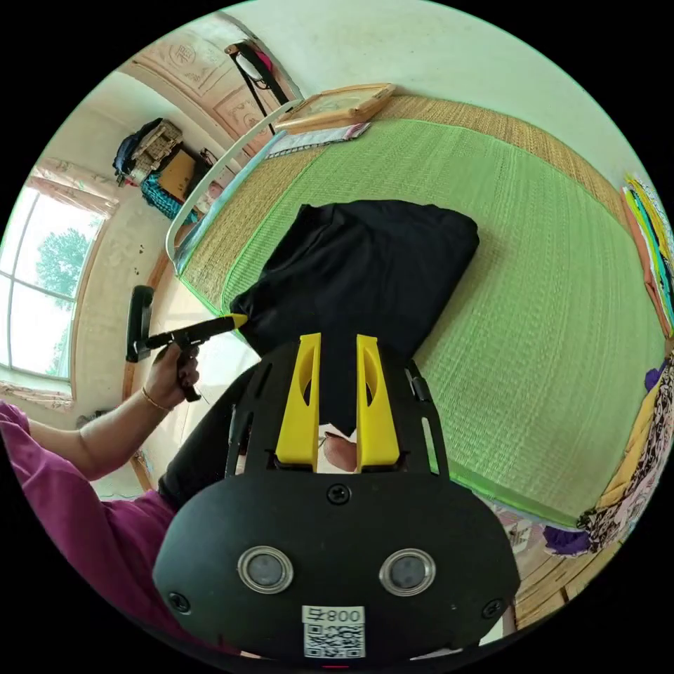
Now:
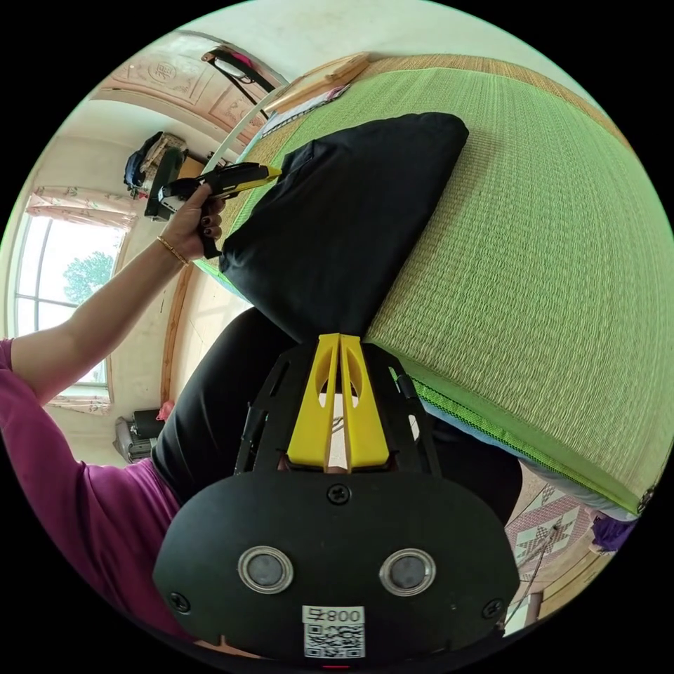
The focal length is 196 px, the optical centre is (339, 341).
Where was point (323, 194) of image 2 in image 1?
[344, 277]
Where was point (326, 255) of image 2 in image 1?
[347, 347]
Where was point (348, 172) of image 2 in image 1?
[370, 258]
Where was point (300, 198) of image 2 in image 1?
[319, 271]
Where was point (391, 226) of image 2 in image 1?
[405, 335]
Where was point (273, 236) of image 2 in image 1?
[291, 308]
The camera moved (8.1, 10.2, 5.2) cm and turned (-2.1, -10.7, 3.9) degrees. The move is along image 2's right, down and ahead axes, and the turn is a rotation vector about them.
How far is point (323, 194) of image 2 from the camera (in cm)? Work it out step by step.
In image 1: (344, 277)
Lens distortion: too large to triangulate
Depth: about 24.5 cm
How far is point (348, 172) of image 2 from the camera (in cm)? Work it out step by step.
In image 1: (370, 258)
Lens distortion: too large to triangulate
Depth: about 22.6 cm
